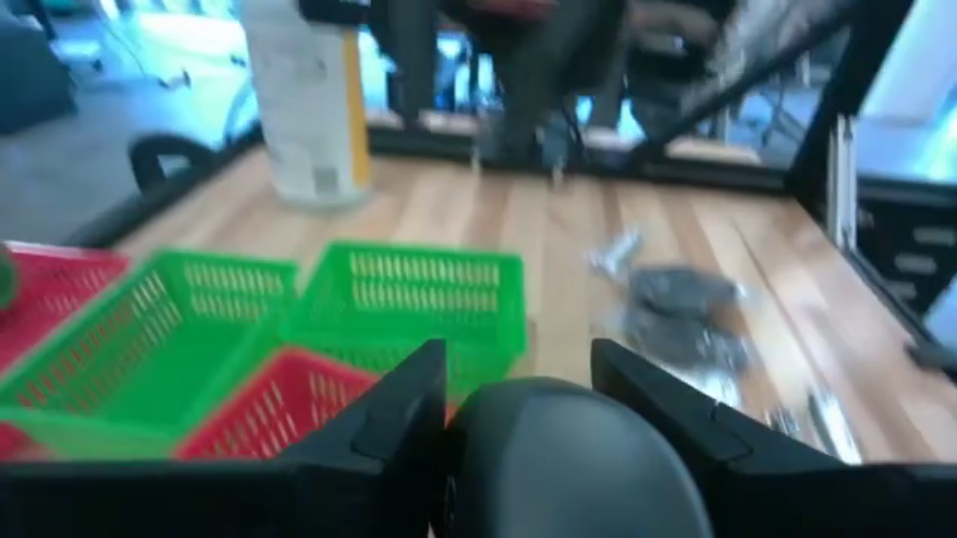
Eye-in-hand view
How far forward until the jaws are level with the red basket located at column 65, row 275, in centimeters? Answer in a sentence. The along-axis distance from the fingertips to the red basket located at column 65, row 275 works out to 23.6 cm.
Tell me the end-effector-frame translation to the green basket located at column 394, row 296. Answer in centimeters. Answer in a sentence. In the end effector's own frame, reaching the green basket located at column 394, row 296 takes a move of 8.3 cm left, 9.9 cm down and 27.3 cm forward.
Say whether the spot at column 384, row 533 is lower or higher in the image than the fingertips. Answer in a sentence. The spot at column 384, row 533 is lower in the image.
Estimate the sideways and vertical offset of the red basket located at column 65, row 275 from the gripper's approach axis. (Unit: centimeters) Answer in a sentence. The sideways and vertical offset from the gripper's axis to the red basket located at column 65, row 275 is 32.1 cm left and 6.8 cm down.
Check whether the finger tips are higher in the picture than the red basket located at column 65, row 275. No.
